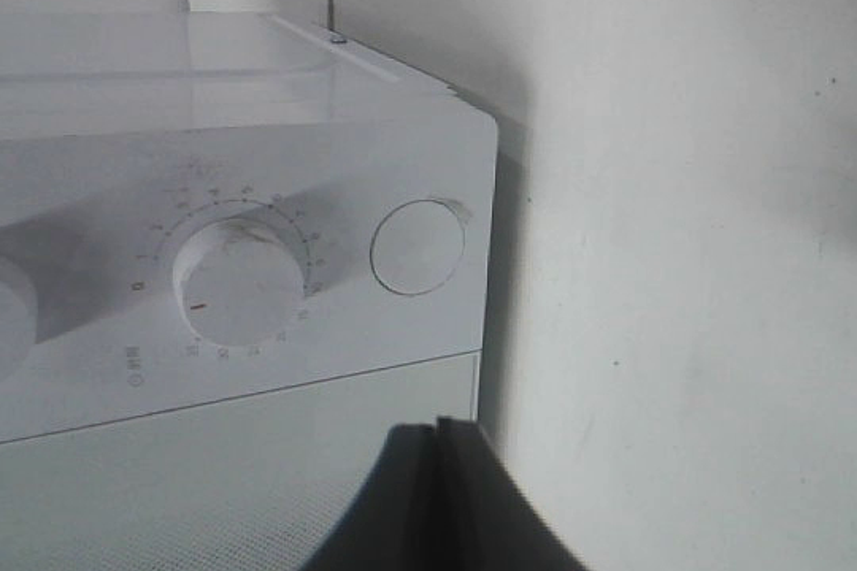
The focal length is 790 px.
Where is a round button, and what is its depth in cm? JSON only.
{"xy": [419, 248], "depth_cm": 27.6}
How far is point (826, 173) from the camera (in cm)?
17.5
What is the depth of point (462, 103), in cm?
27.9
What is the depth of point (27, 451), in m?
0.249
